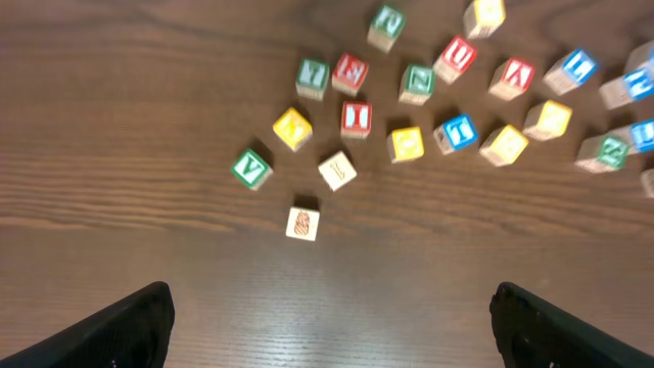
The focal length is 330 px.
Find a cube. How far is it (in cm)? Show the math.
Position in the image: (505, 144)
Endpoints: (490, 162), (517, 130)
Span in pixels = √((517 - 490)² + (162 - 130)²) = 42 px
Real span ≈ 4.4 cm
Depth = focal length · real span / span in pixels = 330 · 4.4 / 42 = 34.6 cm
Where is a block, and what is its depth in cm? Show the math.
Position in the image: (291, 128)
Endpoints: (281, 117), (306, 142)
Span in pixels = √((306 - 281)² + (142 - 117)²) = 35 px
Real span ≈ 3.6 cm
Depth = focal length · real span / span in pixels = 330 · 3.6 / 35 = 33.9 cm
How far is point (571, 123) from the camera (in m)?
0.386
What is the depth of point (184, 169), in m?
0.370
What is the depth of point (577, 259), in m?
0.376
